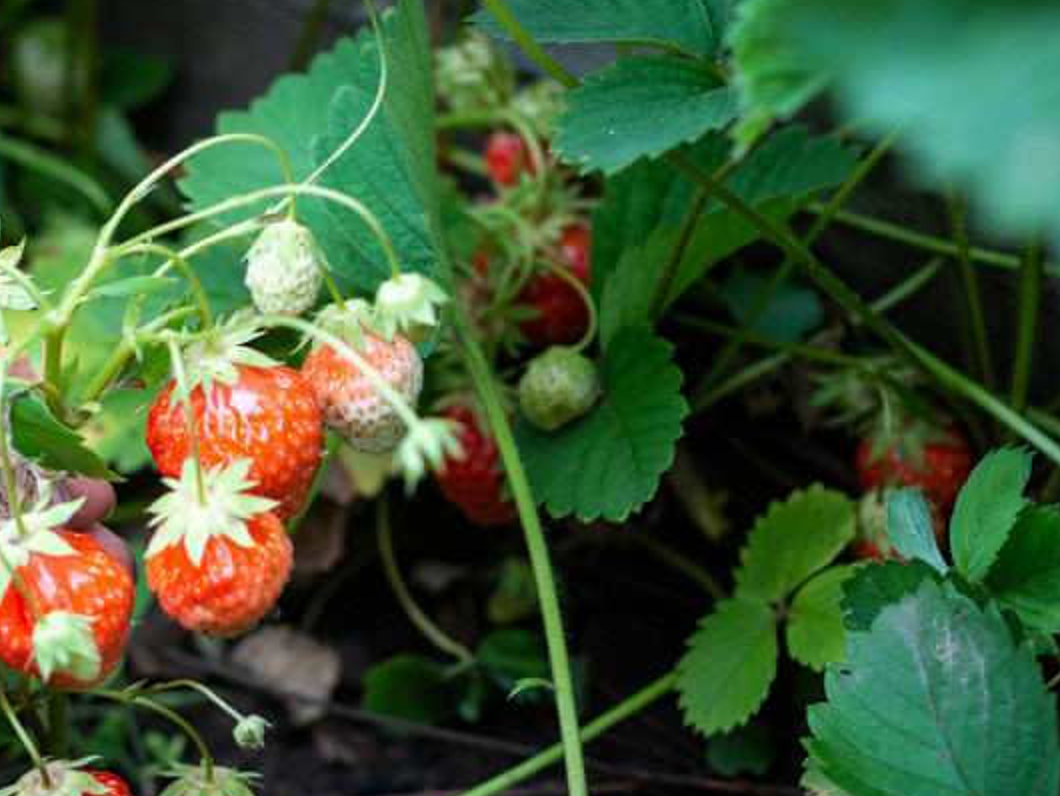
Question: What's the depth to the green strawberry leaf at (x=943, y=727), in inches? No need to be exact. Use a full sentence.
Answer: From where the picture was taken, the green strawberry leaf at (x=943, y=727) is about 12 inches away.

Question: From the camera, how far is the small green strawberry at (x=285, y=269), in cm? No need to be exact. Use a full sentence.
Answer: The small green strawberry at (x=285, y=269) lies at roughly 31 centimetres from the camera.

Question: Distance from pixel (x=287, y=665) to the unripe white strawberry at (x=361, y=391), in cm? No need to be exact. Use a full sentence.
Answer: Between the unripe white strawberry at (x=361, y=391) and pixel (x=287, y=665), the distance is 18 centimetres.

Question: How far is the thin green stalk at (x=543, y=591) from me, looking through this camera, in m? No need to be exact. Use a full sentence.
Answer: In this image, the depth of the thin green stalk at (x=543, y=591) is roughly 0.34 metres.

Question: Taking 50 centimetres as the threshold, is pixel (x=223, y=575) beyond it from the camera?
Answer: Nope

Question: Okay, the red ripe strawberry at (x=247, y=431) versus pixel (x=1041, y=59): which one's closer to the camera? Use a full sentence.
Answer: Between the red ripe strawberry at (x=247, y=431) and pixel (x=1041, y=59), the one that comes first in depth is pixel (x=1041, y=59).

